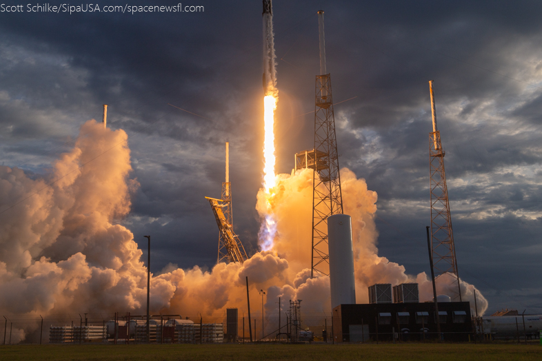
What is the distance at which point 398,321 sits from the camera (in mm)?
52062

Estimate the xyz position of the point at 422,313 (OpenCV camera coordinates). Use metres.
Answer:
(17.07, 14.97, 52.38)

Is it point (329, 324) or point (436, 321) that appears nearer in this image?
point (436, 321)

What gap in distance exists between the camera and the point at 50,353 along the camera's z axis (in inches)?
1110

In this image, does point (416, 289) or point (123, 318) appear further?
point (123, 318)

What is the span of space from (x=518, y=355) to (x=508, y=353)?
6.68 ft

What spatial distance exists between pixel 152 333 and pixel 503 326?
4590cm

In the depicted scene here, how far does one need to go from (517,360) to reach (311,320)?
4834cm

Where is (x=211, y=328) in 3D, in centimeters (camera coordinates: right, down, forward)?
(-801, 1986, 6238)

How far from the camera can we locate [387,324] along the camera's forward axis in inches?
2053

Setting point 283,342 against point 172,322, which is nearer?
point 283,342

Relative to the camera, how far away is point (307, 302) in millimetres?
64875

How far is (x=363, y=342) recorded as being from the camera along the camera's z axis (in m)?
45.4

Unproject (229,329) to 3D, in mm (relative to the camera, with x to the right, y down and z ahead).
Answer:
(-5656, 20241, 62969)

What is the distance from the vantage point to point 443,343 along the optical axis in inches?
1602

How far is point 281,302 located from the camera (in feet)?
222

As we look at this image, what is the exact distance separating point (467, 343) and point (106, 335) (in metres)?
44.7

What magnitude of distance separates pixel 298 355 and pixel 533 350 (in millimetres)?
14514

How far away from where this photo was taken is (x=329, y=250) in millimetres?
59250

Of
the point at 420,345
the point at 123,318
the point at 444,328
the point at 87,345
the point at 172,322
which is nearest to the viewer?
the point at 420,345

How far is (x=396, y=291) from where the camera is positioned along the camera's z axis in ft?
190

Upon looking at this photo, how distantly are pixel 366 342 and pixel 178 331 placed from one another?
28163 millimetres

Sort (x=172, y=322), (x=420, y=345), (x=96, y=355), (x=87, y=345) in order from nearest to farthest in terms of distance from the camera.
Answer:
(x=96, y=355), (x=420, y=345), (x=87, y=345), (x=172, y=322)
